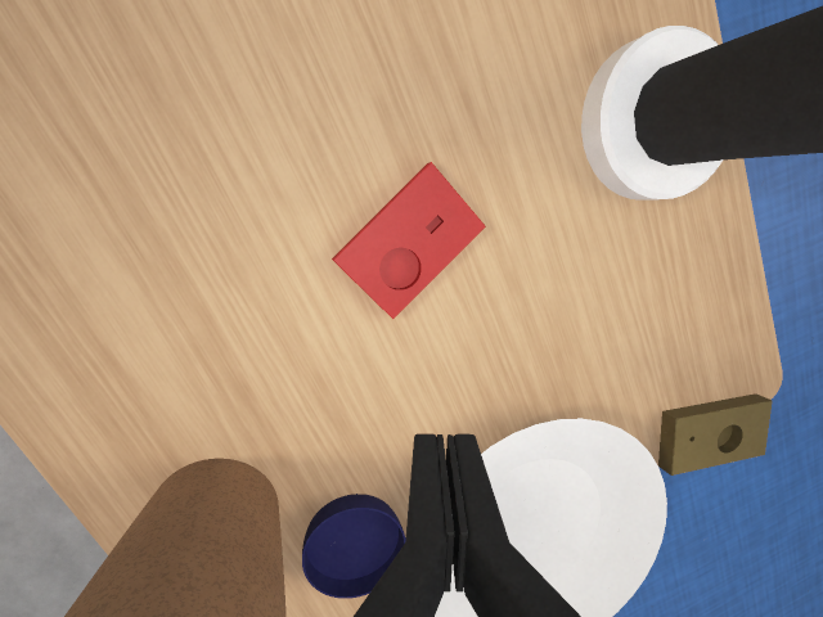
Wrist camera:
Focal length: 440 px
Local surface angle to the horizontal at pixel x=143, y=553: 85 deg
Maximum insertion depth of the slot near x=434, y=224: 0.4 centimetres
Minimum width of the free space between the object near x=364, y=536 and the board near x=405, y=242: 11.1 centimetres
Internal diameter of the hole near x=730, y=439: 2.2 centimetres
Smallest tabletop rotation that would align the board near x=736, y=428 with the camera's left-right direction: 4 deg
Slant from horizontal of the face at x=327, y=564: 0 deg
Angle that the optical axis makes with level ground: 72 deg
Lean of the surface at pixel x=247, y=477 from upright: 6 deg
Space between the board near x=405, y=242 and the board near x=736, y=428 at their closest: 19.0 centimetres
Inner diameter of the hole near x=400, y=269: 2.3 centimetres
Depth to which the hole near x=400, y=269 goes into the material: 0.6 centimetres
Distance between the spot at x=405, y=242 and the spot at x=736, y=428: 28.0 centimetres
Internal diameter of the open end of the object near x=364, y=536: 5.9 centimetres
